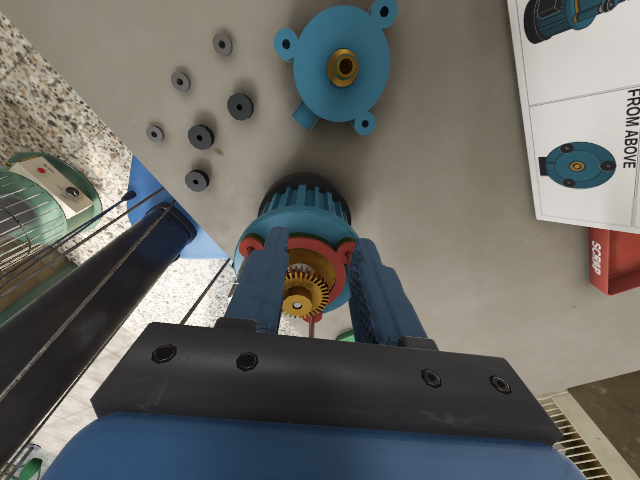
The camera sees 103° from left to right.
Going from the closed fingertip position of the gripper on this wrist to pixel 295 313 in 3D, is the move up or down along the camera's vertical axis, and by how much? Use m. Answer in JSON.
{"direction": "down", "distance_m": 0.057}

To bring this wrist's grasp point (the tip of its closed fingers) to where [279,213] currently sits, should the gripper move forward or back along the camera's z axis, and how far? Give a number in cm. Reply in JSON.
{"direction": "forward", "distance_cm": 7.4}

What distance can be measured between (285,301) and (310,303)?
0.070ft

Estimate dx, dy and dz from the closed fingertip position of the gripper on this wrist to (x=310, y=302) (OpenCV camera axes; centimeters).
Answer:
(-0.8, 4.6, 6.5)

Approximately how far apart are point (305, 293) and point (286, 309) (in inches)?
0.90

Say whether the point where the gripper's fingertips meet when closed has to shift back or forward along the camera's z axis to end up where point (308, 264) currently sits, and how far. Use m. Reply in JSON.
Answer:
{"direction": "forward", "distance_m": 0.093}

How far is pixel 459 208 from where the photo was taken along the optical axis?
0.37 m

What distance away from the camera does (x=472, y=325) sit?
1.665ft

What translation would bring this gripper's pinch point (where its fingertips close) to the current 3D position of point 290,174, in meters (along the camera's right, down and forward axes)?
(-0.039, -0.095, 0.185)

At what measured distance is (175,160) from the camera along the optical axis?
1.094 feet

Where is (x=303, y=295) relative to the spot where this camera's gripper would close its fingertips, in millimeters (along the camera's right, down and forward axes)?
(-14, 39, 61)

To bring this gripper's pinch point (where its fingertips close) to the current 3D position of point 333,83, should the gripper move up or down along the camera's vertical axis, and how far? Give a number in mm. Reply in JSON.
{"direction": "up", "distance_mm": 158}

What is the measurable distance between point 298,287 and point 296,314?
25 mm

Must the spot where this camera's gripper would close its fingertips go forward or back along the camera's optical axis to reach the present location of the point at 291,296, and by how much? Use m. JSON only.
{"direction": "forward", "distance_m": 0.061}

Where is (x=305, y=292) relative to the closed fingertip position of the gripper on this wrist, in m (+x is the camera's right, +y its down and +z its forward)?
(-0.012, 0.038, 0.066)

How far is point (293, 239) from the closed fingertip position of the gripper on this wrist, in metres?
0.08

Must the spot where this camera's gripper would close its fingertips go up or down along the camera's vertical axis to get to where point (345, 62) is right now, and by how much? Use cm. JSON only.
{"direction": "up", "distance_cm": 16.4}

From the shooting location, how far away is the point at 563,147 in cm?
29.4

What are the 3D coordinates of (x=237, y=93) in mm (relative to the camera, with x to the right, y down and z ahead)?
(-91, -162, 282)

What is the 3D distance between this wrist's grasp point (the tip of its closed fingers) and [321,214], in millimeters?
81
